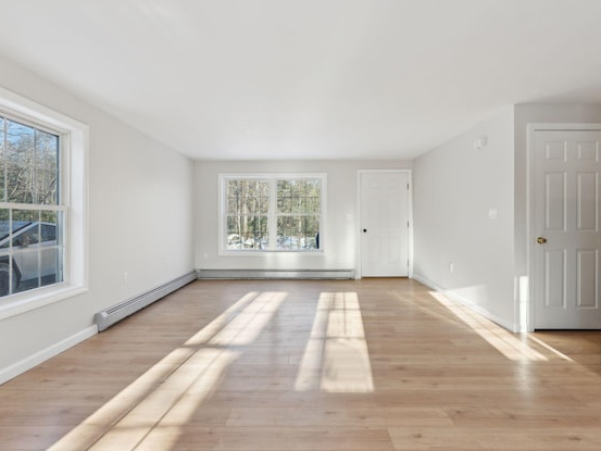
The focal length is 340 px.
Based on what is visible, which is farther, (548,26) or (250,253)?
(250,253)

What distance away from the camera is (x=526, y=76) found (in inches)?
108

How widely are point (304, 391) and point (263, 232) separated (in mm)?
4520

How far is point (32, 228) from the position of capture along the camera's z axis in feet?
9.28

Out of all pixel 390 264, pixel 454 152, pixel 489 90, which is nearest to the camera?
pixel 489 90

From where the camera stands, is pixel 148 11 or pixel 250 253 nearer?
pixel 148 11

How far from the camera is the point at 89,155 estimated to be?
10.9ft

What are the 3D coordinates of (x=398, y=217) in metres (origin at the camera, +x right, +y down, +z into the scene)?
(1.89, -0.15, 6.48)

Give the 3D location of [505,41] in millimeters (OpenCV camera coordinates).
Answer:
(1341, -1198, 2189)

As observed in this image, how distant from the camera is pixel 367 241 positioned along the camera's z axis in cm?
648

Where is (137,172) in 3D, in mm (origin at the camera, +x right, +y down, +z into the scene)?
(-2070, -676, 4272)

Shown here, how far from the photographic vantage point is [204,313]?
415 centimetres

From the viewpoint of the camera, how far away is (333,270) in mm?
6449

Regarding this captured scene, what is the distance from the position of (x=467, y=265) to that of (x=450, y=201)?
100cm

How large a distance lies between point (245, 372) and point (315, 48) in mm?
2388

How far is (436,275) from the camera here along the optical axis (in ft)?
17.8

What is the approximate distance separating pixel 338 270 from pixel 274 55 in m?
4.65

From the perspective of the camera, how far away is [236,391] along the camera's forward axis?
226cm

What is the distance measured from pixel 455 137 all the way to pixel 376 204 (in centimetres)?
208

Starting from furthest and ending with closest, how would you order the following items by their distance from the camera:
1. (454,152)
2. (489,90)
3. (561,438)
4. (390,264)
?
1. (390,264)
2. (454,152)
3. (489,90)
4. (561,438)

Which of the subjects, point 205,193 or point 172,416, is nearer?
point 172,416

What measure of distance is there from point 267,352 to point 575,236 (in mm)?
3298

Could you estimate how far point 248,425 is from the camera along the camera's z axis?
1.90 m
